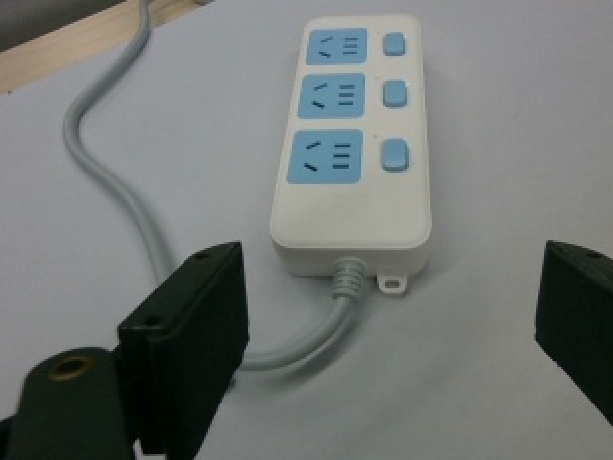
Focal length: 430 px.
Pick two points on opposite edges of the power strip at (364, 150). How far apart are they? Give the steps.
Actual size ≈ 7.1 cm
Opposite edges: (284, 139), (427, 159)
Apparent size = √((427 - 284)² + (159 - 139)²) = 144 px
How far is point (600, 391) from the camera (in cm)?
8.0
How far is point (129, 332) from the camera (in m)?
0.066
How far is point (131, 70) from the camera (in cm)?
29.9
